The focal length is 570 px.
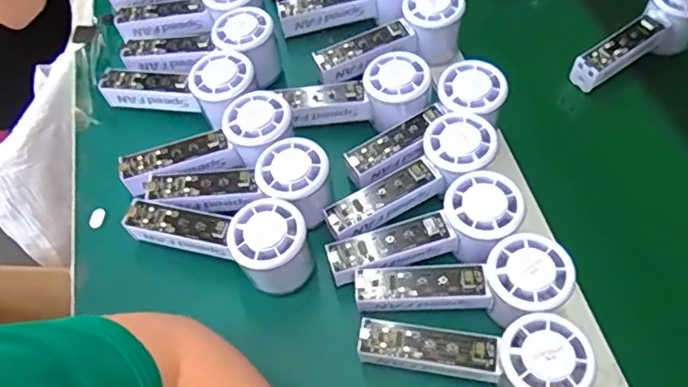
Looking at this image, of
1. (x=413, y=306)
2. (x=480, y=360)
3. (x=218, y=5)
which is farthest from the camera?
(x=218, y=5)

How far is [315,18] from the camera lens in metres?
0.58

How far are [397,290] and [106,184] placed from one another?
0.906ft

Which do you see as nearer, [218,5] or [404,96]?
[404,96]

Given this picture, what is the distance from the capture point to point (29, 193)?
2.334 ft

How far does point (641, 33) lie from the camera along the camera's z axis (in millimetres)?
562

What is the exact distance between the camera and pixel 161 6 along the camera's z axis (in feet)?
1.87

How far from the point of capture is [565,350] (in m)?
0.36

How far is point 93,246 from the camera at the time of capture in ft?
1.53

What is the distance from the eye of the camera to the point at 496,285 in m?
0.40

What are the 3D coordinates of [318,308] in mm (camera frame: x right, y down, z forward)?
(-20, 90, 440)

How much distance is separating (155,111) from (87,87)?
0.08 metres

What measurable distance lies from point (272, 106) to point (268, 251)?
0.13 metres

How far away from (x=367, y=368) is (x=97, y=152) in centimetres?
32.0

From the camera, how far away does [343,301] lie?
43.9 cm

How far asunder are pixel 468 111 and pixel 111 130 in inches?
13.03

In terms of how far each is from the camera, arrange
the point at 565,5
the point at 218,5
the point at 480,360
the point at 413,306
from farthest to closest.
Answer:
1. the point at 565,5
2. the point at 218,5
3. the point at 413,306
4. the point at 480,360

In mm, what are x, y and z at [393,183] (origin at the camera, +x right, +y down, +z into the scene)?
(40, -8, 461)

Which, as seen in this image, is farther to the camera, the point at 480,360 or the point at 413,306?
the point at 413,306

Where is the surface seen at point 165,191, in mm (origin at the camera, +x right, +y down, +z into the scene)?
(-147, -2, 461)

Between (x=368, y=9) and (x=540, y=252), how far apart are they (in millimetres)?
315

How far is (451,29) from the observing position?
544mm

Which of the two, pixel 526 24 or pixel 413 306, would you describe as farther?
pixel 526 24
